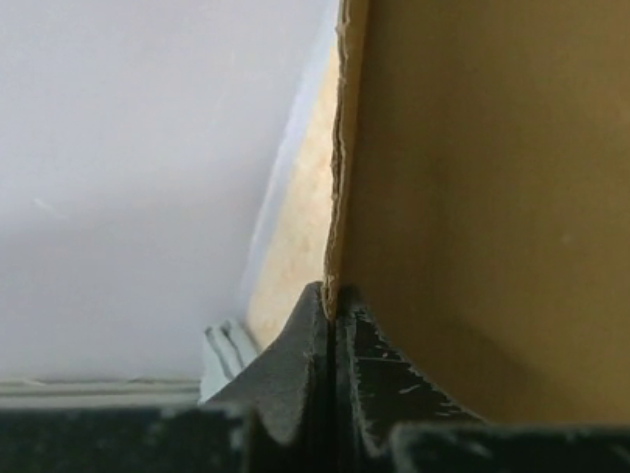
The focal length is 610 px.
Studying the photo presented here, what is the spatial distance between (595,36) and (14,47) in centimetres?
54.5

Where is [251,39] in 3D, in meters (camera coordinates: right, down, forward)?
(-0.066, -0.204, 0.627)

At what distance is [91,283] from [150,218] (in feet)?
0.356

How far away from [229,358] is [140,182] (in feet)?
0.739

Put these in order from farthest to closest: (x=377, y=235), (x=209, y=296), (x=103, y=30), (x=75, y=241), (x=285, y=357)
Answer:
1. (x=209, y=296)
2. (x=75, y=241)
3. (x=103, y=30)
4. (x=377, y=235)
5. (x=285, y=357)

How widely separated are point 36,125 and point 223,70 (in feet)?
0.632

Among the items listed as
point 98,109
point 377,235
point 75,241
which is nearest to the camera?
point 377,235

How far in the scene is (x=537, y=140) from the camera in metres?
0.166

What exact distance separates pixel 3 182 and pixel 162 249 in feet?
0.606

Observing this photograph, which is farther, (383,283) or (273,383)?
(383,283)

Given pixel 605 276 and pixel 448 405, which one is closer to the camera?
pixel 448 405

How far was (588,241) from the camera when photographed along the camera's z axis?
164mm

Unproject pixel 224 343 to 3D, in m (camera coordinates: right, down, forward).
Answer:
(-0.108, 0.128, 0.739)

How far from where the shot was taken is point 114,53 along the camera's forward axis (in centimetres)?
59.2

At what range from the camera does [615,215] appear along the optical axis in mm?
163

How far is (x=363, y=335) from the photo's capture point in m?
0.108

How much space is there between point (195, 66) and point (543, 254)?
52.7 centimetres

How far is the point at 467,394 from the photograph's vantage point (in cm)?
16.4

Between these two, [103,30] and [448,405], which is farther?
[103,30]

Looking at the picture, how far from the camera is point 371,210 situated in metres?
0.159

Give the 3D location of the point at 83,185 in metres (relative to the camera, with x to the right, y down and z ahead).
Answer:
(-0.247, -0.054, 0.655)

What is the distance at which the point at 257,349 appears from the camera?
2.363 ft

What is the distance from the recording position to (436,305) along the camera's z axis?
0.165 meters
